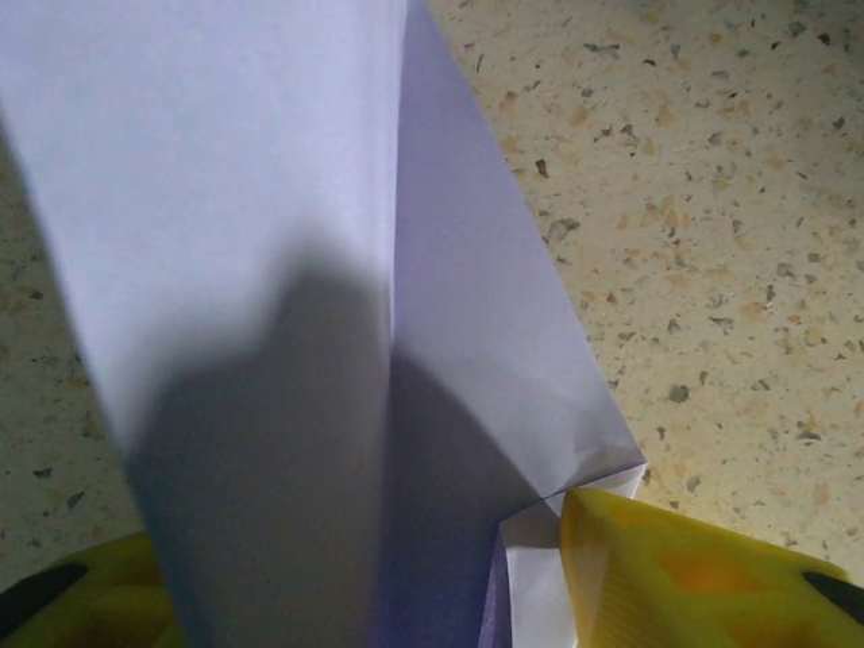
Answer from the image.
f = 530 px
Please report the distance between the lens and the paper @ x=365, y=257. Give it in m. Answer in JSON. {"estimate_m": 0.096}
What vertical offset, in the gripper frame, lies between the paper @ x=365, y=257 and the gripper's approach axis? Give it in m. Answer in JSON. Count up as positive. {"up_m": 0.040}
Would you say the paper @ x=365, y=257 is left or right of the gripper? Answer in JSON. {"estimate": "left"}
